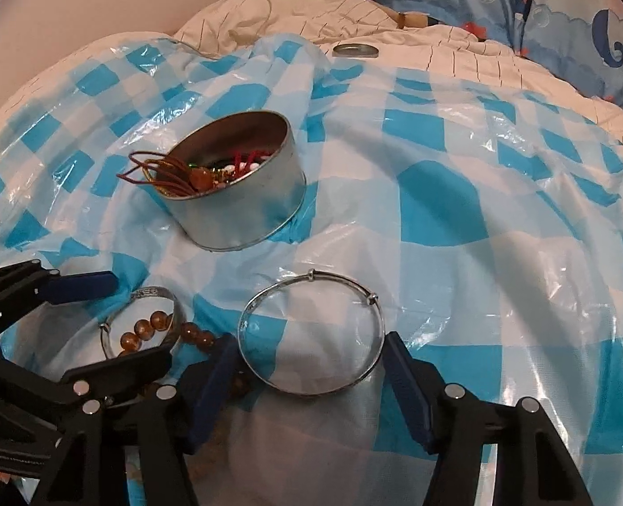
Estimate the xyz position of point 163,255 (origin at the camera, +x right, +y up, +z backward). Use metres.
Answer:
(-0.100, -0.001, -0.167)

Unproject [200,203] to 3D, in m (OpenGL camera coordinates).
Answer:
(-0.060, 0.027, -0.139)

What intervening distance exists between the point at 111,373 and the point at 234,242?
0.10m

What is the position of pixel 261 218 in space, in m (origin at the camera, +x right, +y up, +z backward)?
(-0.029, 0.020, -0.160)

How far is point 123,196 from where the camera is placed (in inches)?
7.13

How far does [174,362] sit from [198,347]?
1.6 cm

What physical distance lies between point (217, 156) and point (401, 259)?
0.16 metres

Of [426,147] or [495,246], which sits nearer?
[495,246]

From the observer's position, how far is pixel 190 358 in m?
0.12

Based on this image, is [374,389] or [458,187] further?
[458,187]

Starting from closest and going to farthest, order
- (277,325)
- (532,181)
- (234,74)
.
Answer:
(277,325) < (532,181) < (234,74)

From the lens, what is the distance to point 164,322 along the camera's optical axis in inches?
5.27

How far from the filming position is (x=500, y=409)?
0.203 feet

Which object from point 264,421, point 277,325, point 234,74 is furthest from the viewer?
point 234,74

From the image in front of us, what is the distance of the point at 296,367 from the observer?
0.11 m

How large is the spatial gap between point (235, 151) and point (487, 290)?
19.7 centimetres

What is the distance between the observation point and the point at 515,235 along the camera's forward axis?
10.5 centimetres

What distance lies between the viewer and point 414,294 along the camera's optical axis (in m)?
0.13

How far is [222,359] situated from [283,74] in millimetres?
289

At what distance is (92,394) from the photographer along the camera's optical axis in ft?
0.22

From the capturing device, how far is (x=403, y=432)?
91mm

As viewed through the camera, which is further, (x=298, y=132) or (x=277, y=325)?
(x=298, y=132)

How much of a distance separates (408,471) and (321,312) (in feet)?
0.27
